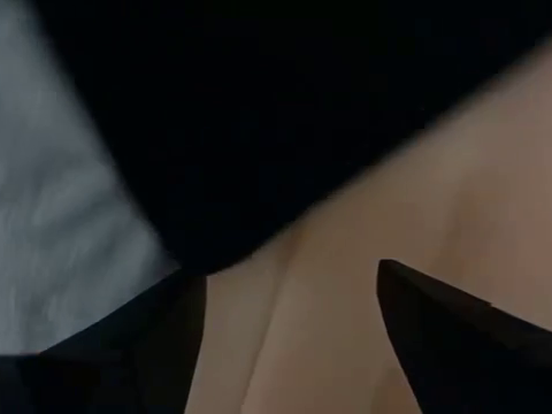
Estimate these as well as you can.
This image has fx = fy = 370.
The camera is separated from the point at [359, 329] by 14.1cm.
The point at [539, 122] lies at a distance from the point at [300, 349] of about 11.5cm.
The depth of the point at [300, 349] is 14.4cm.
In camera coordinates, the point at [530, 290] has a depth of 13.5cm.
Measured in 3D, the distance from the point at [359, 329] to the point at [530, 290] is 6.2cm.
